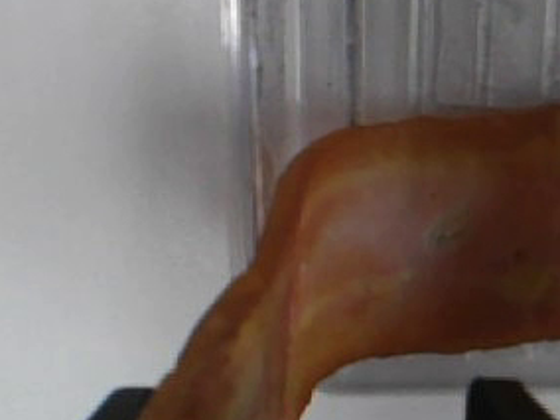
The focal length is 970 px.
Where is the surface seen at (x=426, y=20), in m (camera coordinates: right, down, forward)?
(0.024, -0.031, 0.158)

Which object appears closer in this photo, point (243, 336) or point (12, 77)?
point (243, 336)

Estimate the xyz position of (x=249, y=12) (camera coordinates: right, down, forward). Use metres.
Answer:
(-0.005, -0.032, 0.158)

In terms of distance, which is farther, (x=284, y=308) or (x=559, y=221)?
(x=559, y=221)

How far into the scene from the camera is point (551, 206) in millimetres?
162

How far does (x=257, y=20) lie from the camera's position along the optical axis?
0.518 ft

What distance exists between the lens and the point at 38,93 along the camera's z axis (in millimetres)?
163

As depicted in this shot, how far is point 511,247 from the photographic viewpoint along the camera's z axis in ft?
0.538

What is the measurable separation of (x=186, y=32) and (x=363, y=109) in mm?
32

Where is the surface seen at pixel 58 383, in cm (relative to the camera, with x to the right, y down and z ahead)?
(-4.1, 3.2, 18.1)

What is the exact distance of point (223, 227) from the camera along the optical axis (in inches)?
6.69

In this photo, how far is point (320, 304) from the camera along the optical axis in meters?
0.160

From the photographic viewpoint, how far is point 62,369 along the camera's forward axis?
0.180 meters

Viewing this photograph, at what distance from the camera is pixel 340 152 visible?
0.157 metres

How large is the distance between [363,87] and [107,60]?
4.2cm

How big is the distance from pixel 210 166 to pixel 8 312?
0.046 meters

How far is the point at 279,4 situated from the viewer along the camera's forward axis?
15.7 cm

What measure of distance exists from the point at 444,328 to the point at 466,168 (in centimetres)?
2.9

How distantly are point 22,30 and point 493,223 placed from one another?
0.084m

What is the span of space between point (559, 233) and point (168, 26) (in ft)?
0.241

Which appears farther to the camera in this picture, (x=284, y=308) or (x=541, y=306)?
(x=541, y=306)
